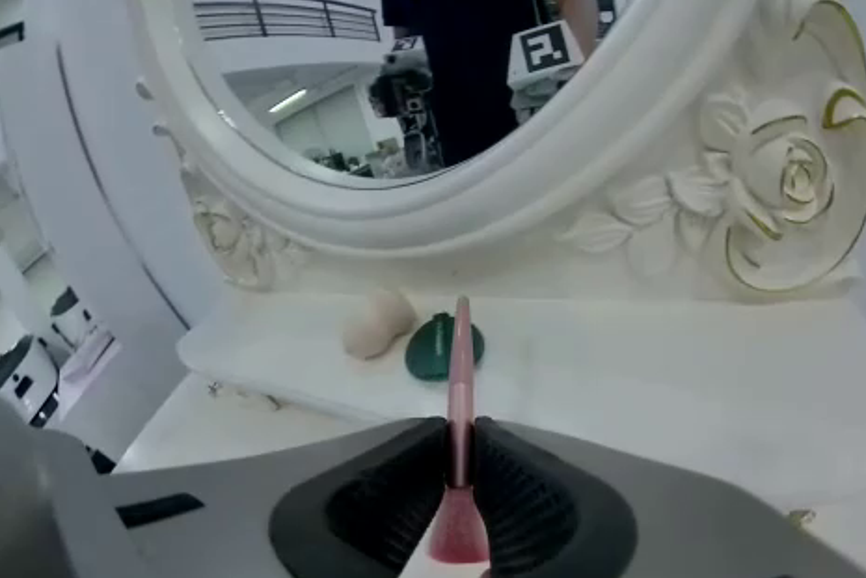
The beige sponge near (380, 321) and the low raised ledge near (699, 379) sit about 203 mm from each other.
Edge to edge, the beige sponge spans 33 mm.
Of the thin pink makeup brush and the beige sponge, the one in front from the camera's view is the thin pink makeup brush.
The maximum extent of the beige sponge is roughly 57 mm.
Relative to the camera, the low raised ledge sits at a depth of 126 mm.
